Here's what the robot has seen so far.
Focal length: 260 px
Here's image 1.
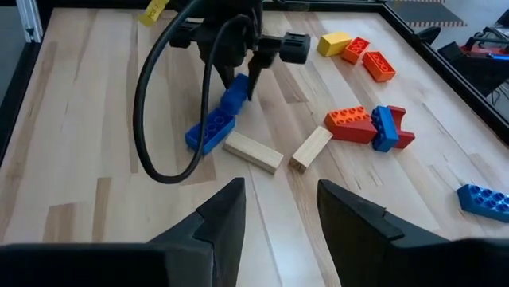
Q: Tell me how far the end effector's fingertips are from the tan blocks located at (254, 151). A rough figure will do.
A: 0.22 m
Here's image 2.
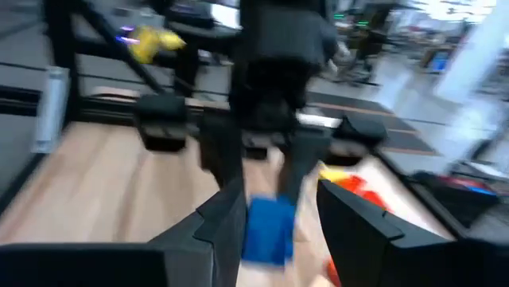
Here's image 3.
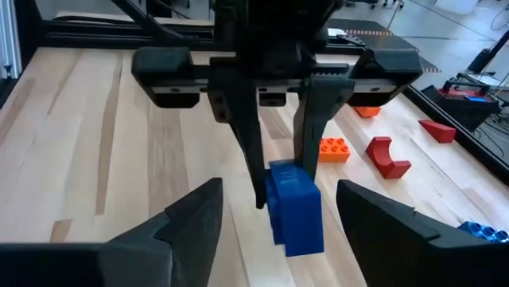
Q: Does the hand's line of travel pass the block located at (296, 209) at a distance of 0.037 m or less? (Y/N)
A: Y
